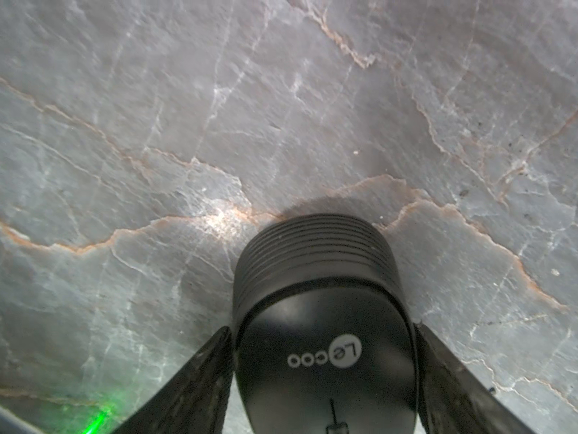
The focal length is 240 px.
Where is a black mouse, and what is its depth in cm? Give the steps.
Position in the image: (323, 329)
Opposite edges: (233, 324), (412, 324)
Size in pixels = 412 - 233 = 179 px
Physical size ≈ 5.3 cm
Depth = focal length * physical size / size in pixels = 240 * 5.3 / 179 = 7.1 cm
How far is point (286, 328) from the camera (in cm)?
6.6
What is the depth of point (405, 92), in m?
0.088
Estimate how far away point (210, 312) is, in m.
0.097
